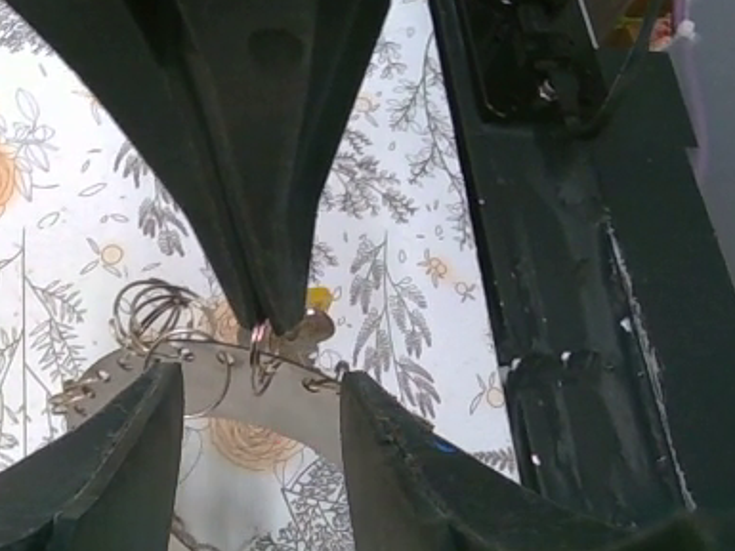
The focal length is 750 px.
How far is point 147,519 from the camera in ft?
0.348

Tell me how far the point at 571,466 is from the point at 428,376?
70mm

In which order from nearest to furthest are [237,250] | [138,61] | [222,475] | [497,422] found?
[138,61]
[237,250]
[222,475]
[497,422]

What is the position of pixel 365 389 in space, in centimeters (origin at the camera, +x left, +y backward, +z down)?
(0.1, -12.7, 1.9)

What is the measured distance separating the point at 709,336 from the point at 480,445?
127 millimetres

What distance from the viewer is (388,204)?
1.186 feet

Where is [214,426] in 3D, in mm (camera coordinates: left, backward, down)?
(62, -298, 61)

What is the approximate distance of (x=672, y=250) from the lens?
384 mm

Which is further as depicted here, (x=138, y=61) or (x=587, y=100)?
(x=587, y=100)

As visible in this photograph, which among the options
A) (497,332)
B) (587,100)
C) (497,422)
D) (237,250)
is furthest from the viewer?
(587,100)

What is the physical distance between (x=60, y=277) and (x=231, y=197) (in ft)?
0.680

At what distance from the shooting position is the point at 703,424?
34.6cm

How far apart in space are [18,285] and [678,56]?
374mm

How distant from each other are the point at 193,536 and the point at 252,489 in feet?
0.096

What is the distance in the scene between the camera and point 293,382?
181 mm

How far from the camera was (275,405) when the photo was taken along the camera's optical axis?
0.615 ft

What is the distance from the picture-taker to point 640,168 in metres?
0.403

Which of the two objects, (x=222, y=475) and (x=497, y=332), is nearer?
(x=222, y=475)

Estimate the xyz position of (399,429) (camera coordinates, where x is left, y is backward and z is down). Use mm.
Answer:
(-4, -108, 22)

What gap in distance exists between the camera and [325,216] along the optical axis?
0.352m

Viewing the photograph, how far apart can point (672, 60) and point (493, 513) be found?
422mm

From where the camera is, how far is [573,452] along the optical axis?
0.329 meters

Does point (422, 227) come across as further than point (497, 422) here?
Yes
